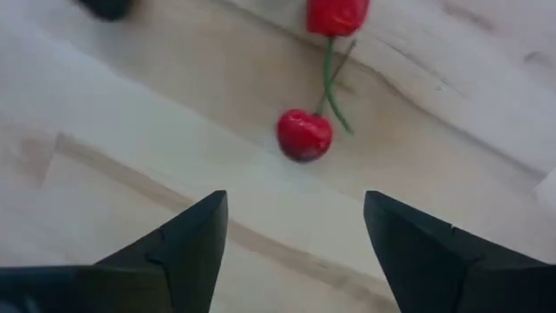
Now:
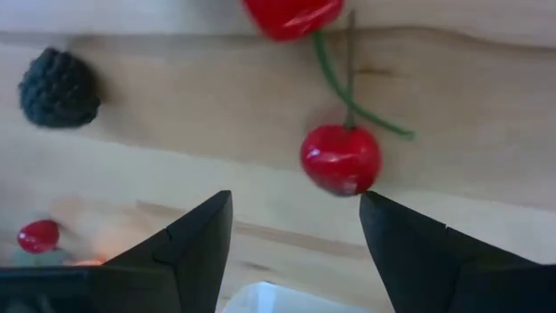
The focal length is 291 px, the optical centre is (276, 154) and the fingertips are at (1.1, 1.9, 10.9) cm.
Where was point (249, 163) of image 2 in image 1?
[220, 123]
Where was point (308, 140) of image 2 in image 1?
[289, 113]
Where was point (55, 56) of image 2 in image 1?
out of view
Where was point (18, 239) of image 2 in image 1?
out of view
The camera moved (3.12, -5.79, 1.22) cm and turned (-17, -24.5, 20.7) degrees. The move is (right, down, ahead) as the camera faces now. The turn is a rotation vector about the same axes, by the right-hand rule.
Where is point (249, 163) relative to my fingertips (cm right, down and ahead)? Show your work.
Match in image 1: (220, 123)
Lens distortion: small
Without the rotation = (220, 123) rotated by (17, 24.5, -20.7) degrees = (320, 31)
Disparity in y = 31 - 163 = -132 px
Pixels from centre = 31 - 154 = -123 px
Depth = (focal length * move down - pixels from centre * move ahead) / disparity = (291 * (-5.79) - (-123) * 1.22) / (-132) = (-1684.89 - (-150.06)) / (-132) = -1534.83 / (-132) = 11.6 cm
Right of the camera = (x - centre x) * depth / focal length = (249 - 276) * 11.6 / 291 = -1.1 cm
Down from the camera = (y - centre y) * depth / focal length = (163 - 154) * 11.6 / 291 = 0.4 cm
From the fingertips = (right, down, depth) - fingertips = (-1.1, 0.4, 11.6) - (1.1, 1.9, 10.9) = (-2.2, -1.5, 0.7) cm
Would closing now pinch that exact spot? maybe
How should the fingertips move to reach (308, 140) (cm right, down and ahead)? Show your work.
Match in image 1: (289, 113)
Lens distortion: small
Without the rotation = (289, 113) rotated by (17, 24.5, -20.7) degrees = (393, -20)
Disparity in y = -20 - 140 = -160 px
Pixels from centre = -20 - 154 = -174 px
Depth = (focal length * move down - pixels from centre * move ahead) / disparity = (291 * (-5.79) - (-174) * 1.22) / (-160) = (-1684.89 - (-212.28)) / (-160) = -1472.61 / (-160) = 9.2 cm
Right of the camera = (x - centre x) * depth / focal length = (308 - 276) * 9.2 / 291 = 1.0 cm
Down from the camera = (y - centre y) * depth / focal length = (140 - 154) * 9.2 / 291 = -0.4 cm
From the fingertips = (right, down, depth) - fingertips = (1.0, -0.4, 9.2) - (1.1, 1.9, 10.9) = (-0.1, -2.3, -1.7) cm
Would closing now pinch that exact spot? no
